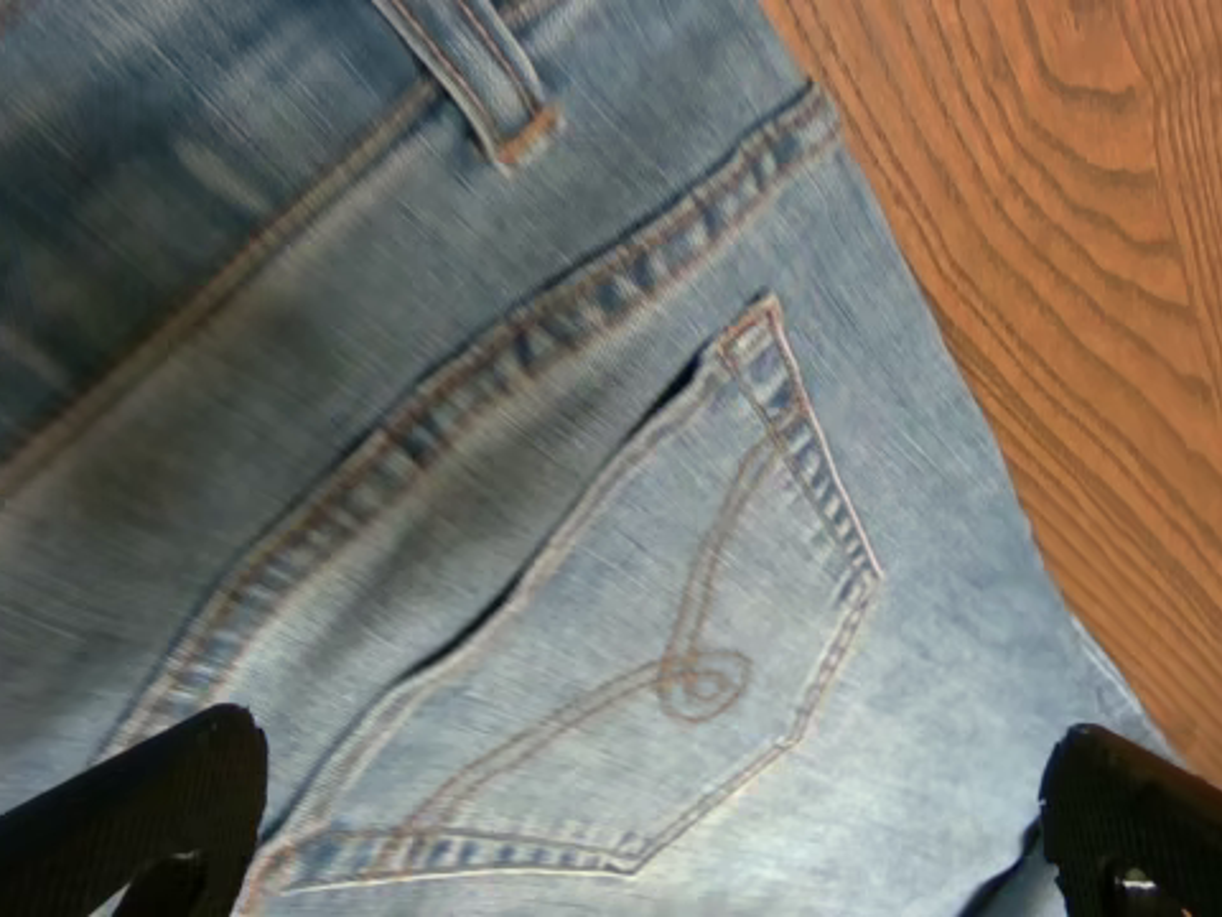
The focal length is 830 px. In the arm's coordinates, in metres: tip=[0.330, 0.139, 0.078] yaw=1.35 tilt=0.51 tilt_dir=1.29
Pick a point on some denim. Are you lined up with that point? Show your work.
Denim: at (416, 424)
Going straight down, the gripper lands at: (433, 446)
Gap right in the image ≈ -0.003 m
Gap up in the image ≈ 0.005 m
Image right, in the arm's axes = (cos(yaw), sin(yaw)) = (cos(1.35), sin(1.35)) = (0.219, 0.976)
Image up, in the arm's axes = (-sin(yaw), cos(yaw)) = (-0.976, 0.219)
Move = gap right × image right + gap up × image up = -0.003 × (0.219, 0.976) + 0.005 × (-0.976, 0.219) = (-0.006, -0.002) m
Target = tip + move = (0.330, 0.139) + (-0.006, -0.002) = (0.324, 0.137) m
Length of the move = √((-0.006)² + (-0.002)²) = 0.006 m
Lined up (within 0.02 m)? 0.006 < 0.02, so yes
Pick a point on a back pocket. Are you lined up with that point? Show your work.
Back pocket: at (632, 689)
Going straight down, the gripper lands at: (433, 446)
Gap right in the image ≈ 0.045 m
Gap up in the image ≈ -0.084 m
Image right, in the arm's axes = (cos(yaw), sin(yaw)) = (cos(1.35), sin(1.35)) = (0.219, 0.976)
Image up, in the arm's axes = (-sin(yaw), cos(yaw)) = (-0.976, 0.219)
Move = gap right × image right + gap up × image up = 0.045 × (0.219, 0.976) + (-0.084) × (-0.976, 0.219) = (0.092, 0.026) m
Target = tip + move = (0.330, 0.139) + (0.092, 0.026) = (0.422, 0.165) m
Length of the move = √(0.092² + 0.026²) = 0.096 m
Lined up (within 0.02 m)? 0.096 ≥ 0.02, so no
